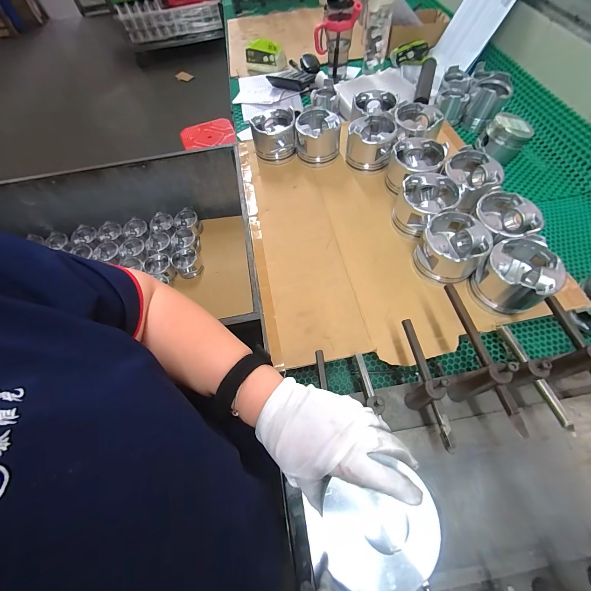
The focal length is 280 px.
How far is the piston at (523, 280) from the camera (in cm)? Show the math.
Edges: (485, 308), (547, 246)
Real span ≈ 14.0 cm
Apparent span = √((547 - 485)² + (308 - 246)²) = 88 px
Distance from the camera = focal length × real span / apparent span = 280 × 14.0 / 88 = 44.5 cm
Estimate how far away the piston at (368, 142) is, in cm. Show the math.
Edges: (371, 114), (371, 172)
Real span ≈ 13.1 cm
Apparent span = 172 - 114 = 58 px
Distance from the camera = focal length × real span / apparent span = 280 × 13.1 / 58 = 63.2 cm
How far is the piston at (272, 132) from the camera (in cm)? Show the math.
Edges: (275, 109), (275, 162)
Real span ≈ 12.9 cm
Apparent span = 162 - 109 = 53 px
Distance from the camera = focal length × real span / apparent span = 280 × 12.9 / 53 = 68.2 cm
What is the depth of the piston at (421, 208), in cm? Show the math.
Edges: (394, 204), (458, 204)
Real span ≈ 12.3 cm
Apparent span = 458 - 394 = 64 px
Distance from the camera = focal length × real span / apparent span = 280 × 12.3 / 64 = 53.8 cm
